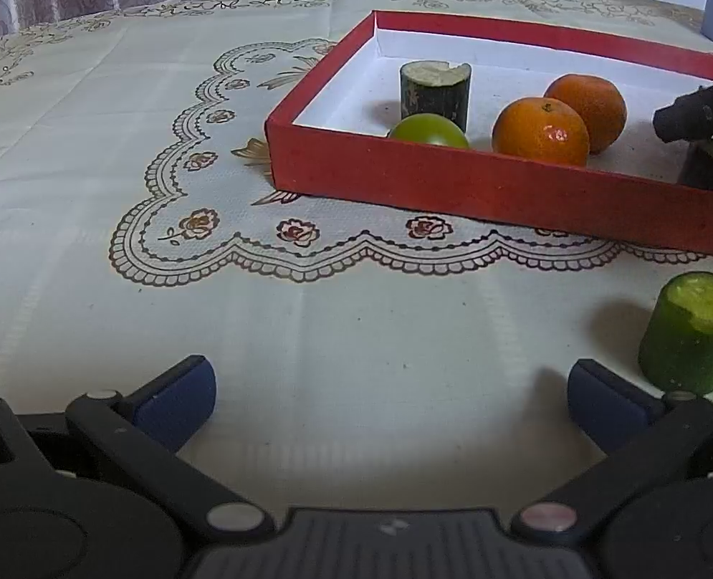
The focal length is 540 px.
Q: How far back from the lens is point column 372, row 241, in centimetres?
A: 20.7 centimetres
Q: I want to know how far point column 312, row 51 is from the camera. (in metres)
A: 0.373 metres
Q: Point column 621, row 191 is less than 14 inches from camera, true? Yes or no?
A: Yes
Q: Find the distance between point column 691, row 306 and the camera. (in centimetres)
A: 13.4 centimetres
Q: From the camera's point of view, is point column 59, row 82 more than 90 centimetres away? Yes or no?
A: No
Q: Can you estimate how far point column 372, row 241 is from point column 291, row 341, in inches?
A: 2.2 inches
